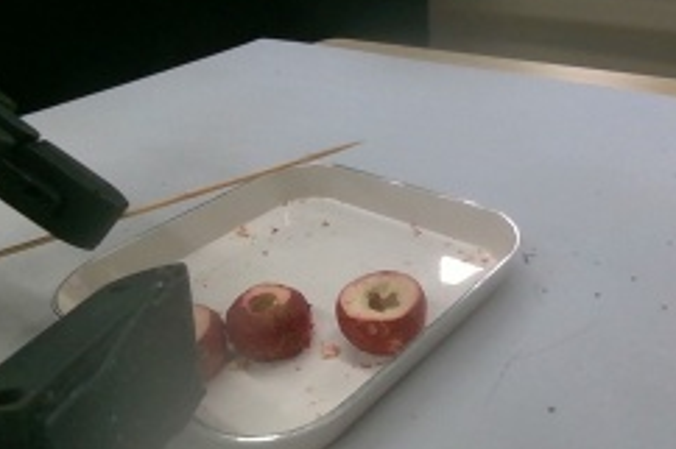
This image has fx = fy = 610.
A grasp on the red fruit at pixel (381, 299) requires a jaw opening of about 0.031 metres.
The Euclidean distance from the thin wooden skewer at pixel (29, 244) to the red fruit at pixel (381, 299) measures 0.208 metres.
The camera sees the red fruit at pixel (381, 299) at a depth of 0.221 metres.
